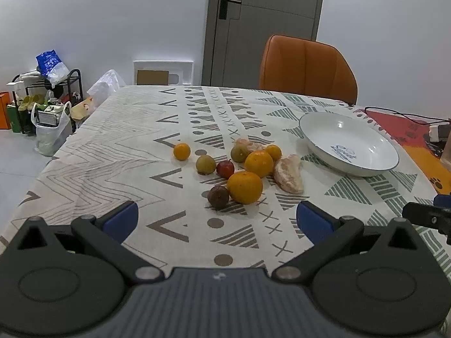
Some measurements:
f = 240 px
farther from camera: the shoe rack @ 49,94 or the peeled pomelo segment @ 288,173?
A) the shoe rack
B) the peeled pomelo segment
A) the shoe rack
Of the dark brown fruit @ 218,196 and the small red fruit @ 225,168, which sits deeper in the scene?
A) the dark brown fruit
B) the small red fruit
B) the small red fruit
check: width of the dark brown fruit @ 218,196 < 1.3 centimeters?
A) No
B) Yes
A) No
